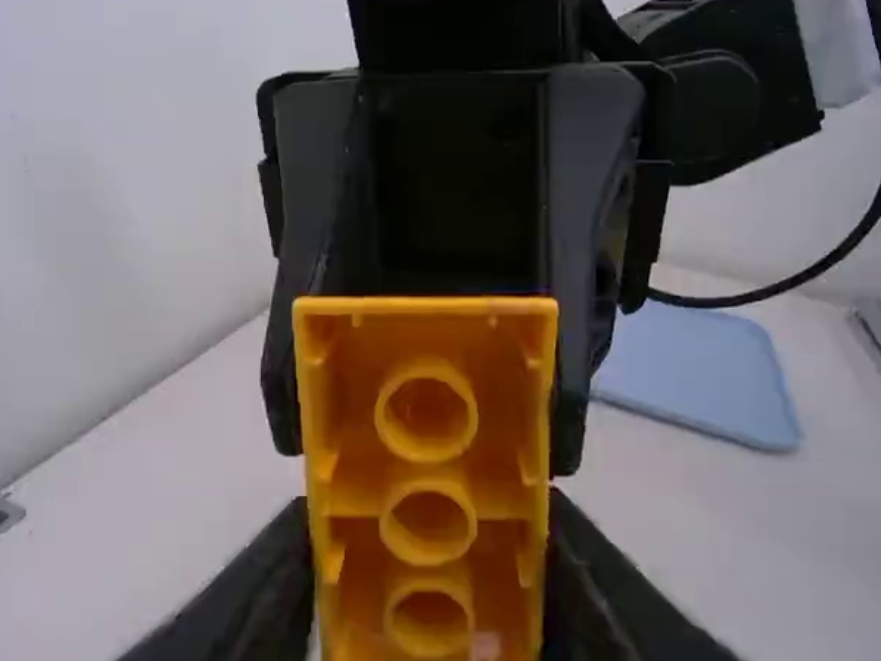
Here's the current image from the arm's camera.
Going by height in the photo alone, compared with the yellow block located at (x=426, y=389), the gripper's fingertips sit lower.
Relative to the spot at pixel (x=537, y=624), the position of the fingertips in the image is higher.
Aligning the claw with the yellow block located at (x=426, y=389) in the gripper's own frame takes 0 millimetres to the left and 29 millimetres up.
